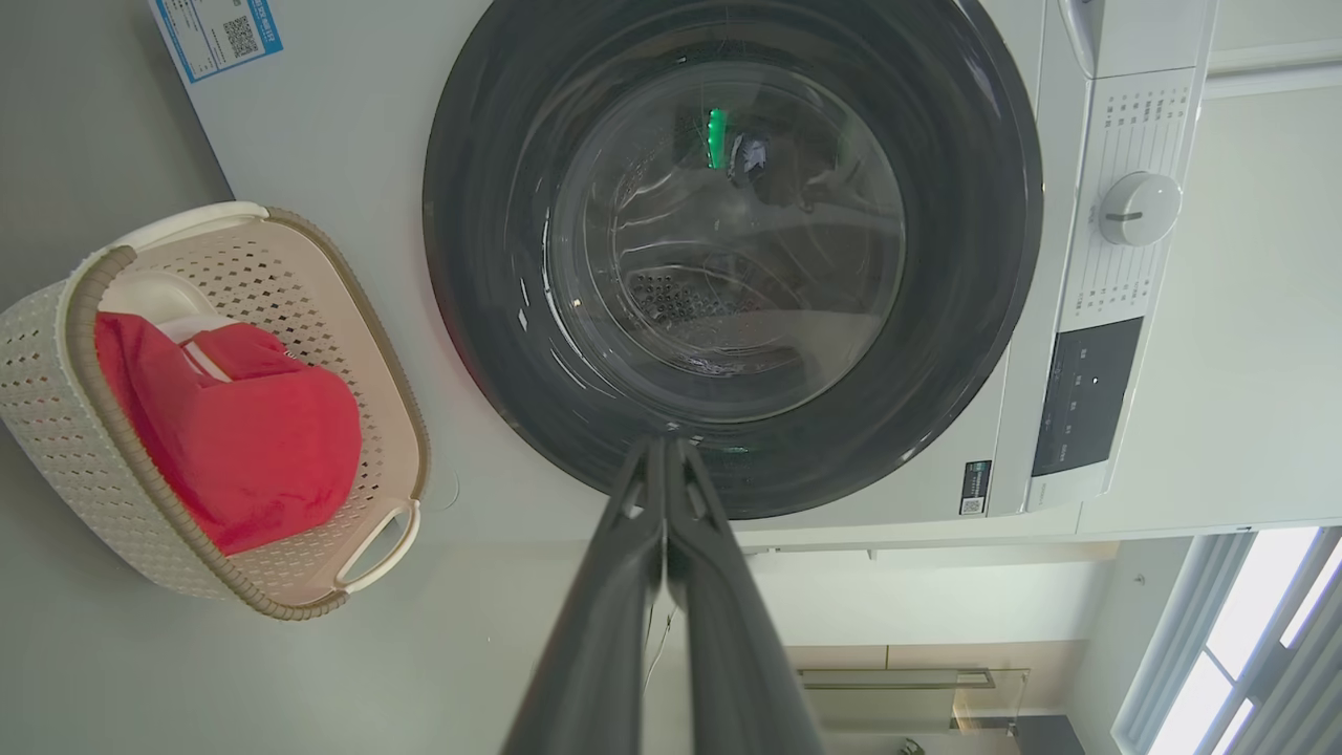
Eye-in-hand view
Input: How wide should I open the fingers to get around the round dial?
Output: 56 mm
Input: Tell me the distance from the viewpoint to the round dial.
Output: 399 mm
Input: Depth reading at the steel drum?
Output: 476 mm
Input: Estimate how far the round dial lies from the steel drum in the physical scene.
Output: 384 mm
